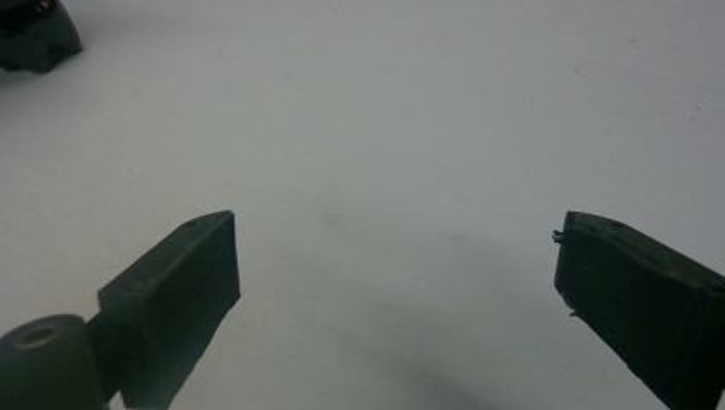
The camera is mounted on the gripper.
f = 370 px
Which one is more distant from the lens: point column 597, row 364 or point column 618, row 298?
point column 597, row 364
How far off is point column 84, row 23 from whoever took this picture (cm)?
30.8
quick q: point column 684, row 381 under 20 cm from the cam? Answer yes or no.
yes
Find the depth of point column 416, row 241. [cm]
16.4
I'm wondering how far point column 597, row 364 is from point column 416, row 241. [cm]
7.9
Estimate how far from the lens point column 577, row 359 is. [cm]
13.2
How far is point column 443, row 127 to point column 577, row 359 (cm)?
12.5
